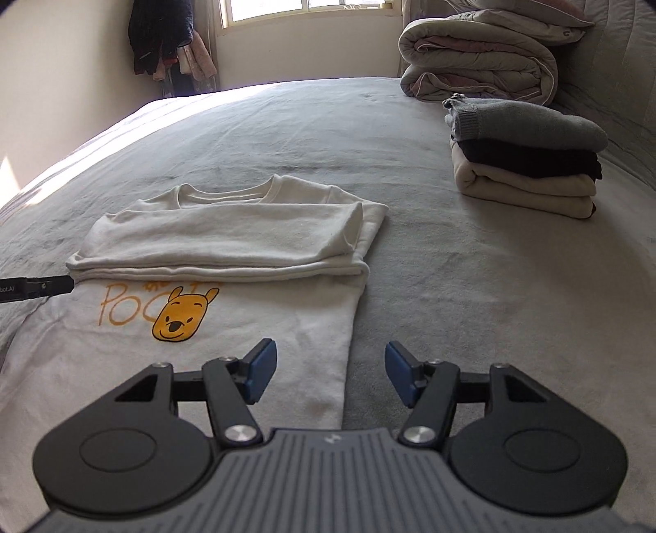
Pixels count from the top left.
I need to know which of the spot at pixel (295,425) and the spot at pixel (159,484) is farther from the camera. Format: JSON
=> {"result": "spot at pixel (295,425)"}
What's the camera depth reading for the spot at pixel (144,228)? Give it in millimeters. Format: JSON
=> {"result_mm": 310}
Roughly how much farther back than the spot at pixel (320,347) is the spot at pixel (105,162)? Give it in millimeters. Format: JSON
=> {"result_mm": 453}
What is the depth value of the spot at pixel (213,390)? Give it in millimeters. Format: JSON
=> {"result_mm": 75}
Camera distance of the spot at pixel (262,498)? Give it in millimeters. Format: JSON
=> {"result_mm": 40}
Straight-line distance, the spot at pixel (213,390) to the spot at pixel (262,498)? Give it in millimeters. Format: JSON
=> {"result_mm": 41}
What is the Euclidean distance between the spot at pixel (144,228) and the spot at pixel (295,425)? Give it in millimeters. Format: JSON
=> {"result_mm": 289}
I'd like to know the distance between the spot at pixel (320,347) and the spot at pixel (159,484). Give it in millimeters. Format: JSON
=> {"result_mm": 151}
